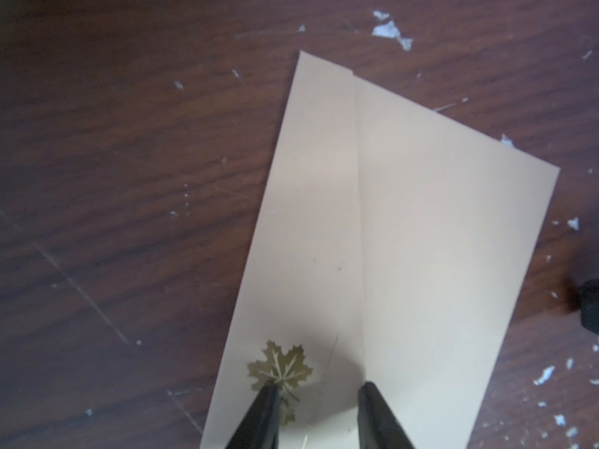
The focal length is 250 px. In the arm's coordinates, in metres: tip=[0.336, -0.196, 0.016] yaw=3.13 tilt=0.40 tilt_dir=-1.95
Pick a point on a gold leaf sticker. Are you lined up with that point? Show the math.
Gold leaf sticker: pixel (281, 369)
Spot straight below the gripper: (315, 374)
Error right in the image ≈ -0.013 m
Error up in the image ≈ 0.004 m
Image right, in the arm's axes = (cos(yaw), sin(yaw)) = (cos(3.13), sin(3.13)) = (-1.000, 0.012)
Image up, in the arm's axes = (-sin(yaw), cos(yaw)) = (-0.012, -1.000)
Move = error right × image right + error up × image up = -0.013 × (-1.000, 0.012) + 0.004 × (-0.012, -1.000) = (0.013, -0.004) m
New position = tip + move = (0.336, -0.196) + (0.013, -0.004) = (0.349, -0.200) m
Distance to move = √(0.013² + (-0.004)²) = 0.014 m
Lined up (within 0.02 m)? 0.014 < 0.02, so yes
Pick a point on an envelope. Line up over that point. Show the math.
Envelope: pixel (403, 233)
Spot straight below the gripper: (315, 374)
Error right in the image ≈ 0.033 m
Error up in the image ≈ 0.049 m
Image right, in the arm's axes = (cos(yaw), sin(yaw)) = (cos(3.13), sin(3.13)) = (-1.000, 0.012)
Image up, in the arm's axes = (-sin(yaw), cos(yaw)) = (-0.012, -1.000)
Move = error right × image right + error up × image up = 0.033 × (-1.000, 0.012) + 0.049 × (-0.012, -1.000) = (-0.034, -0.049) m
New position = tip + move = (0.336, -0.196) + (-0.034, -0.049) = (0.302, -0.245) m
Distance to move = √((-0.034)² + (-0.049)²) = 0.060 m
Lined up to begin with (within 0.02 m)? 0.060 ≥ 0.02, so no
